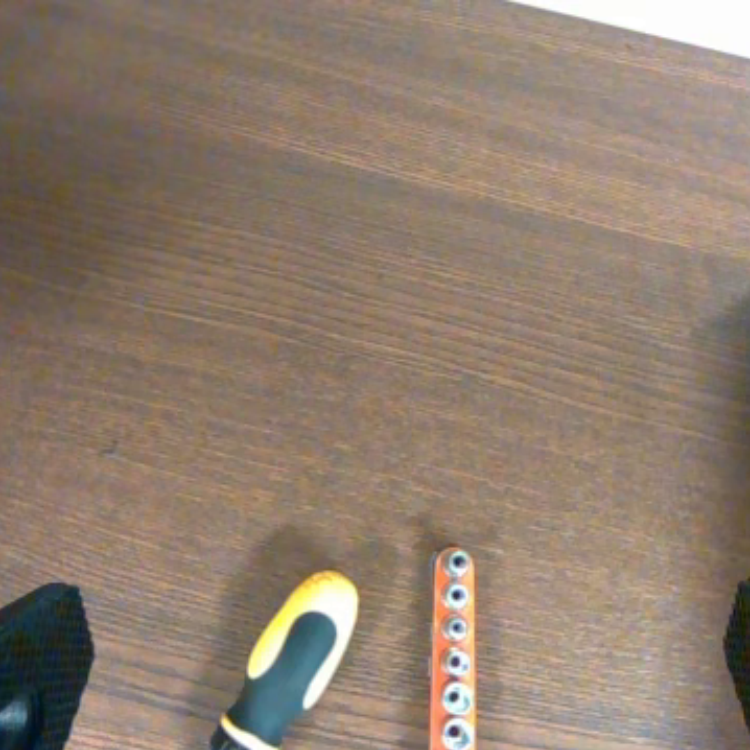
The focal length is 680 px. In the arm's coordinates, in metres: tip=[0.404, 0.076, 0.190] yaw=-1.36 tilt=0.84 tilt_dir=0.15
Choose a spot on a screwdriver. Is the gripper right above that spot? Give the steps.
Screwdriver: pixel (308, 636)
Spot straight below the gripper: (374, 636)
Error right in the image ~ -0.025 m
Error up in the image ~ 0.000 m
Image right, in the arm's axes = (cos(yaw), sin(yaw)) = (cos(-1.36), sin(-1.36)) = (0.209, -0.978)
Image up, in the arm's axes = (-sin(yaw), cos(yaw)) = (0.978, 0.209)
Move = error right * image right + error up * image up = -0.025 * (0.209, -0.978) + 0.000 * (0.978, 0.209) = (-0.005, 0.024) m
New position = tip + move = (0.404, 0.076) + (-0.005, 0.024) = (0.399, 0.100) m
Length of the move = sqrt((-0.005)**2 + 0.024**2) = 0.025 m
Lined up (within 0.02 m)? 0.025 >= 0.02, so no
